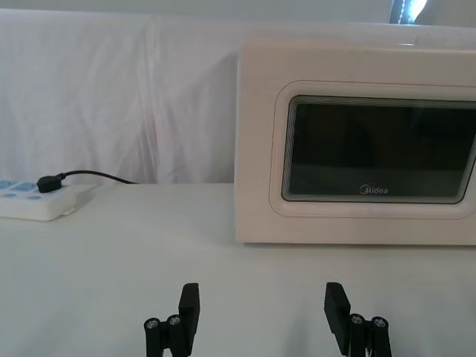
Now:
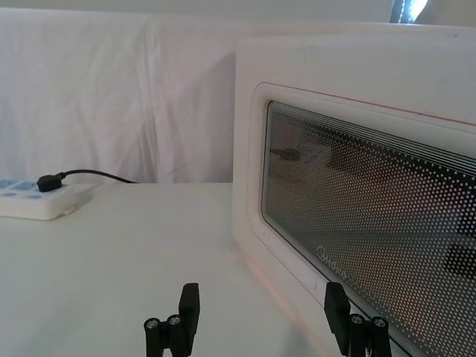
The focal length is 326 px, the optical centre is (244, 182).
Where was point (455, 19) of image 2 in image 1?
[453, 19]
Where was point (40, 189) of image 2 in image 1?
[40, 190]
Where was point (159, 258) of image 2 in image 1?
[159, 258]
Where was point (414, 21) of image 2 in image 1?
[414, 21]
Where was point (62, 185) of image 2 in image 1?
[62, 186]
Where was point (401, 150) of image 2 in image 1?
moved
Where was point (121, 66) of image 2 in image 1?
[121, 67]
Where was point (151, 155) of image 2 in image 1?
[151, 156]
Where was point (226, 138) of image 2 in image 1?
[226, 138]
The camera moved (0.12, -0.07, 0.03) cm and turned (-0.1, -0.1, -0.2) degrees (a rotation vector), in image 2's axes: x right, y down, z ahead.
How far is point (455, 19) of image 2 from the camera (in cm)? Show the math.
Match in image 1: (453, 19)
Lens distortion: small
Corrected for the turn = (453, 19) rotated by (0.1, 0.1, 0.2) degrees = (455, 19)
Shift in x = 455 - 455 = 0 px, too small to triangulate
Depth by eye ≈ 83.9 cm
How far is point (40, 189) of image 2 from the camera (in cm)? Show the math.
Match in image 1: (40, 190)
Lens distortion: small
Corrected for the turn = (40, 190) rotated by (0.1, 0.1, 0.2) degrees = (41, 189)
Shift in x = 41 - 40 = 1 px, too small to triangulate
Depth by eye ≈ 48.6 cm
